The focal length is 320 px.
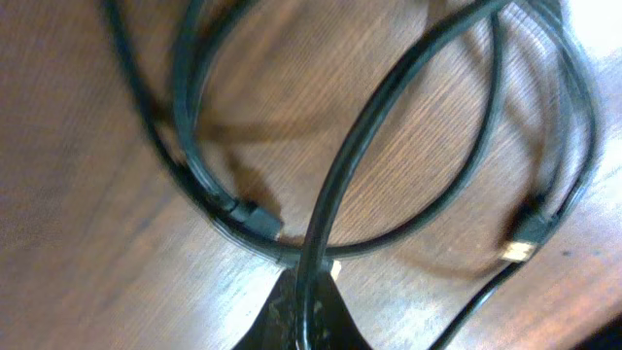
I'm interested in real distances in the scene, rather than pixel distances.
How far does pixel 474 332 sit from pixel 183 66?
9.57 inches

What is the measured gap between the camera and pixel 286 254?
0.158 m

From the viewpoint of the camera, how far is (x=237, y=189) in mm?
141

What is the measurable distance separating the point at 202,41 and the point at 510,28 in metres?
0.121

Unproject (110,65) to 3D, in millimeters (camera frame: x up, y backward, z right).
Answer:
(39, -111, -72)

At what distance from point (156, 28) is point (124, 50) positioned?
14mm

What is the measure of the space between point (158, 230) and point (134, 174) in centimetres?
2.9

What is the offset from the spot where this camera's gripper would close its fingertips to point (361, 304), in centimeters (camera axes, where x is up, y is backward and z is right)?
(-4.3, -9.2, 3.0)

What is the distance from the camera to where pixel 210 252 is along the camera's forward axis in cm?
15.4

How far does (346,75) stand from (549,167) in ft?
0.396

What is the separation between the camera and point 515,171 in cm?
16.0

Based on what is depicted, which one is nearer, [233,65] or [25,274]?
[233,65]

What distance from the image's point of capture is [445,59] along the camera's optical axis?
0.128 m

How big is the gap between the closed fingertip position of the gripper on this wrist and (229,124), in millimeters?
71

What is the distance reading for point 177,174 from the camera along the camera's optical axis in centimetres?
13.1

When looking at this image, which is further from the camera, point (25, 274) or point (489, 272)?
point (489, 272)

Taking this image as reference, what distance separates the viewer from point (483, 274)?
0.193 metres

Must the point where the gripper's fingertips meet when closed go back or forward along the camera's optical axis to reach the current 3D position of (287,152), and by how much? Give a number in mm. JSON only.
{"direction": "forward", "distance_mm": 41}

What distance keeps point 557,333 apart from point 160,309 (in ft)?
0.911

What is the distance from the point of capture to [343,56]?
0.122 metres

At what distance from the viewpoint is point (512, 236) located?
17.9 centimetres

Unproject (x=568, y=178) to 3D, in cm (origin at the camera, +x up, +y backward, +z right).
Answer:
(-0.2, -16.7, 13.7)

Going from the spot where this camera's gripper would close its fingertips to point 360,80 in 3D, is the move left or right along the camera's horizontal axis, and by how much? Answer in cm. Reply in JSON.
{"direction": "right", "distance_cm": 2.0}

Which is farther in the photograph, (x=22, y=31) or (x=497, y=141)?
(x=497, y=141)

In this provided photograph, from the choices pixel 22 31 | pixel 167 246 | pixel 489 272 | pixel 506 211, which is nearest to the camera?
pixel 22 31

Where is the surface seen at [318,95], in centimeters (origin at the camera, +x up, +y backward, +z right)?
(3.2, -12.7, 0.3)

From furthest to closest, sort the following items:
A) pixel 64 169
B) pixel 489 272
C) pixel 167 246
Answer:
1. pixel 489 272
2. pixel 167 246
3. pixel 64 169
